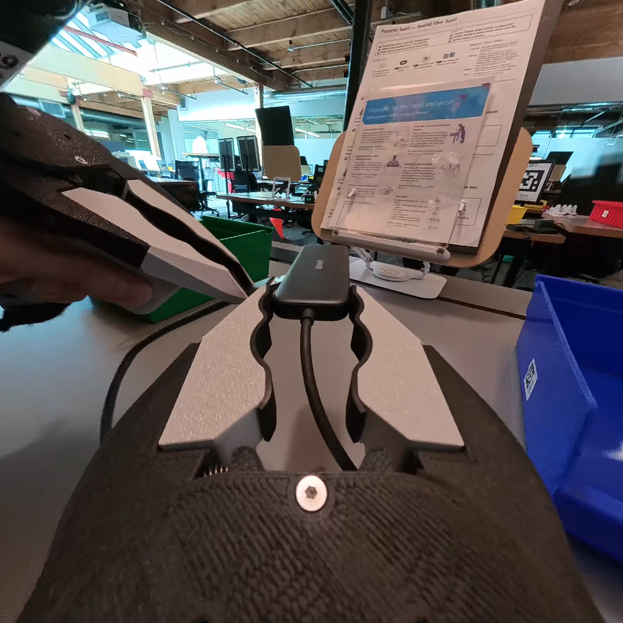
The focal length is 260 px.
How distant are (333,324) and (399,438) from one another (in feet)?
1.113

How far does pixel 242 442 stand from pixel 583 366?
0.465 m

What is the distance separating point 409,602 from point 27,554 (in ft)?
0.759

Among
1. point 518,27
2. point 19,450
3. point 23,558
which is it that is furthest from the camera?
point 518,27

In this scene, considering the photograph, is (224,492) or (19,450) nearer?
(224,492)

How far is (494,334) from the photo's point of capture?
405mm

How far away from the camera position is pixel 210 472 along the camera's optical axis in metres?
0.063

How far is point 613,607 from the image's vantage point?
14.5 cm

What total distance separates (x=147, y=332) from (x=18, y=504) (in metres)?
0.210

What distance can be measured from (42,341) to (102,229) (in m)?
0.325

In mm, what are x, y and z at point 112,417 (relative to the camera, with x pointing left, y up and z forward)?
(179, -95, 235)

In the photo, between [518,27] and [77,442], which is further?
[518,27]

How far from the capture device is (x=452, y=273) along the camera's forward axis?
204.0 cm

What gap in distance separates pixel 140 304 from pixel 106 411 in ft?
0.484

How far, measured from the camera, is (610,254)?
4.256 feet

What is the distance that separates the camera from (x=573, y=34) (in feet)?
14.311

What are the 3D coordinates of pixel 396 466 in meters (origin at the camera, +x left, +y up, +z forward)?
(-0.022, -0.040, 0.067)

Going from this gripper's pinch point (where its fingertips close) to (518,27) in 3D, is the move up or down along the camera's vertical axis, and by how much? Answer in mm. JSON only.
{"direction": "up", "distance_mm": 458}

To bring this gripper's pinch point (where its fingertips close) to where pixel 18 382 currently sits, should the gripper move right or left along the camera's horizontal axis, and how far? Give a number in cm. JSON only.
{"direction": "left", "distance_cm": 29.6}

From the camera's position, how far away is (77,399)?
24.9 centimetres

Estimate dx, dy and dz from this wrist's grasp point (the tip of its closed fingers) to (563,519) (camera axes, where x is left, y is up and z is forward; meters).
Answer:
(-0.151, -0.140, 0.005)

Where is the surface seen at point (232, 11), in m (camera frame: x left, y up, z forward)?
(1.413, 5.341, 4.654)

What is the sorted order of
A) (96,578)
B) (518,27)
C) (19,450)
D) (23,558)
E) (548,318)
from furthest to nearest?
1. (518,27)
2. (548,318)
3. (19,450)
4. (23,558)
5. (96,578)

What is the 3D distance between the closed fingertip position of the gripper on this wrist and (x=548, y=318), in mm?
246

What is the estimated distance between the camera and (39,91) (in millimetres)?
4808

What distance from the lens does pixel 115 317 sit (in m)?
0.385

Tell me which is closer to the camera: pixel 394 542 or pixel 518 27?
pixel 394 542
